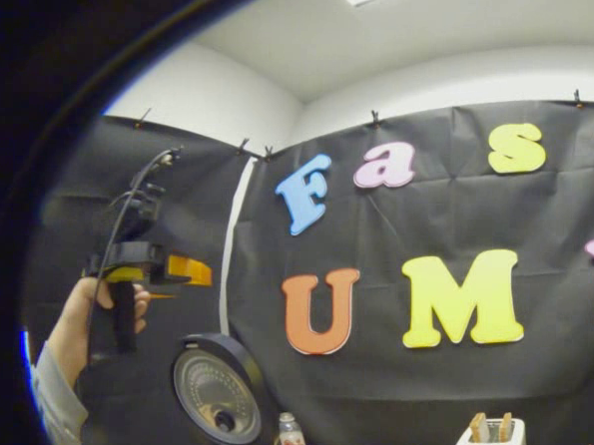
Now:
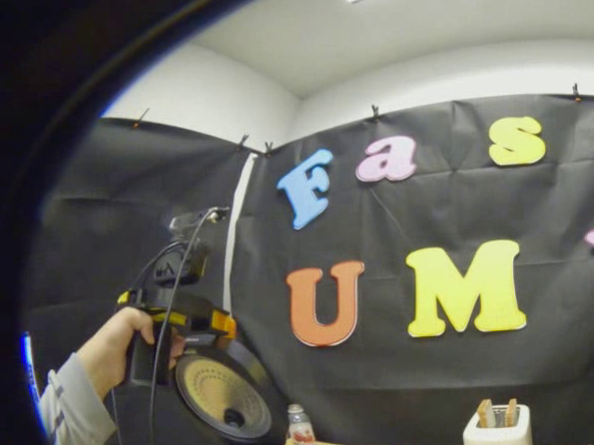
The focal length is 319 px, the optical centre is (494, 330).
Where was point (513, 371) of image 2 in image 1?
[510, 384]
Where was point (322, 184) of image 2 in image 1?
[320, 189]
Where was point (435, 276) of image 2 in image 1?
[431, 286]
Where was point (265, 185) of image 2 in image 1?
[263, 189]
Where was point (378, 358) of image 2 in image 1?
[373, 368]
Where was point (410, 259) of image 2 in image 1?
[406, 268]
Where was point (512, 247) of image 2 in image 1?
[510, 257]
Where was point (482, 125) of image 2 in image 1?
[482, 131]
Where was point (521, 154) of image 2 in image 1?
[521, 161]
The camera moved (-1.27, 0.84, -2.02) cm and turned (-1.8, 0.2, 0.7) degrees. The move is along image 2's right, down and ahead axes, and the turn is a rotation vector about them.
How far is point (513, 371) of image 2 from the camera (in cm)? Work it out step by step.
In image 1: (510, 384)
Lens distortion: too large to triangulate
Estimated depth ≈ 92.0 cm
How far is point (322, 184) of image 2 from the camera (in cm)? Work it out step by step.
In image 1: (320, 189)
Lens distortion: too large to triangulate
Estimated depth ≈ 97.3 cm
